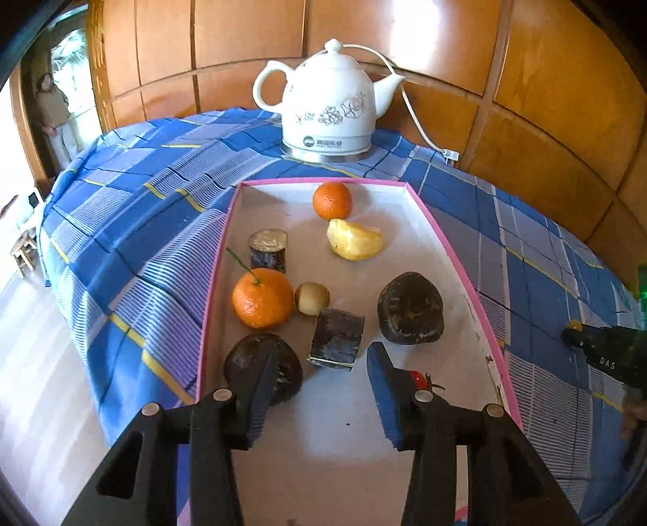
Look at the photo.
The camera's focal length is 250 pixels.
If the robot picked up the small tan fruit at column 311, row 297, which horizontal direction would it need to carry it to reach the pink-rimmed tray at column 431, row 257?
Right
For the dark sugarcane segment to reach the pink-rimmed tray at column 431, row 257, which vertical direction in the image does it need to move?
Up
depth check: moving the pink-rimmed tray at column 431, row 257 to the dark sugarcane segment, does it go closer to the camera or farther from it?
Closer
